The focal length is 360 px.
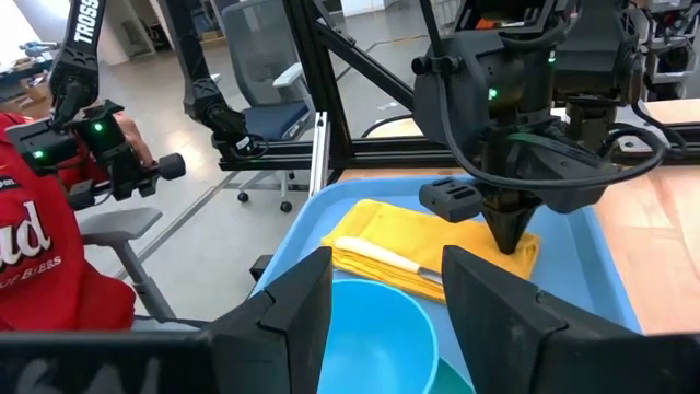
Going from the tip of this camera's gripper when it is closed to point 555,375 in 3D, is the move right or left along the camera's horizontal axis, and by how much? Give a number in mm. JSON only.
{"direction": "right", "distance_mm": 22}

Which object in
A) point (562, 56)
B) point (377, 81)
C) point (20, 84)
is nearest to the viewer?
point (562, 56)

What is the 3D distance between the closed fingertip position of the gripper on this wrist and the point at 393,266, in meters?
0.277

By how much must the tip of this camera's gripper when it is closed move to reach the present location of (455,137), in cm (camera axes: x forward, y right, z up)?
(16.1, 6.9, 6.6)

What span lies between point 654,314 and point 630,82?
0.259 meters

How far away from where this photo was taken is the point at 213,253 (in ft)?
6.146

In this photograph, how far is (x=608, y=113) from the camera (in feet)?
1.408

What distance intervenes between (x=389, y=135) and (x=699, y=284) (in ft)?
1.518

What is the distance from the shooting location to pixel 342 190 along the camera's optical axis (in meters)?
0.521

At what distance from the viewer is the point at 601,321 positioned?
6.1 cm

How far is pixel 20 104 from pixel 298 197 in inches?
201.33

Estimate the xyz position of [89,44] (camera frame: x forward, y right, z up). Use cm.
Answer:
(43.4, -32.7, 19.2)

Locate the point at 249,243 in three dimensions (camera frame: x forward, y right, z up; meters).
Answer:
(1.868, -0.537, -0.237)

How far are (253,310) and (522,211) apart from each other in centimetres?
32.8

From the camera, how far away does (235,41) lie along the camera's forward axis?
6.818 feet

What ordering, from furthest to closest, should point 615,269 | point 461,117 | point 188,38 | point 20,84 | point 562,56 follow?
point 20,84
point 188,38
point 562,56
point 615,269
point 461,117

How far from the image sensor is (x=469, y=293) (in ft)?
0.276

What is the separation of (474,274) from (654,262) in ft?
1.173

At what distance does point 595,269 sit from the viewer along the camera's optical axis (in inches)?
12.74

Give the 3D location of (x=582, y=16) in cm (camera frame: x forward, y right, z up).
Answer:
(38.8, 25.7, 20.2)

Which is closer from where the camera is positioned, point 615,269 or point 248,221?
point 615,269

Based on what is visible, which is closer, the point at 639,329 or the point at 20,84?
the point at 639,329

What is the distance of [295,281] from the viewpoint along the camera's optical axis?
77 mm

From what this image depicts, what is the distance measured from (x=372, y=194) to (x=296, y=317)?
1.511 ft

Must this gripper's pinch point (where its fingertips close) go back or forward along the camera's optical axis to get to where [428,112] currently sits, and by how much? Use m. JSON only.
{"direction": "forward", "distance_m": 0.171}

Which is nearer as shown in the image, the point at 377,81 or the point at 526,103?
the point at 526,103

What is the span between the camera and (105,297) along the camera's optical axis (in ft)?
2.076
